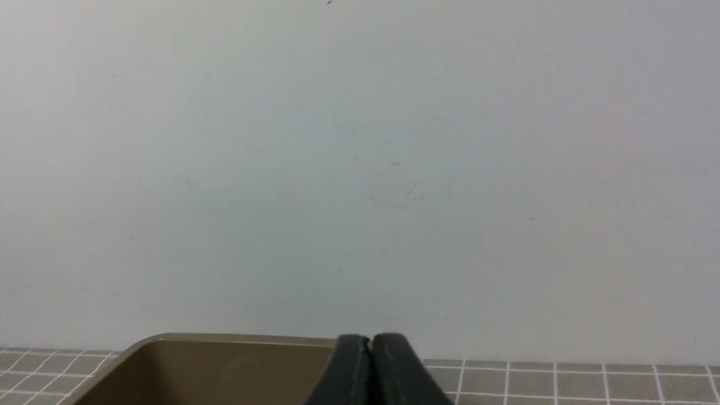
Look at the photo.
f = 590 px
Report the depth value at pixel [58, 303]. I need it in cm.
Close to 79.6 cm.
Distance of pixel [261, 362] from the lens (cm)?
Roughly 59.5 cm.
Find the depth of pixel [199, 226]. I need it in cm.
Somewhere near 68.6 cm.
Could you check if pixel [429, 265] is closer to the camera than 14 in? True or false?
False
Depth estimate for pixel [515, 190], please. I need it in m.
The camera is 0.575 m from pixel [515, 190].
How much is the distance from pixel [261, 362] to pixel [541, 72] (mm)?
Best guess: 385 mm.
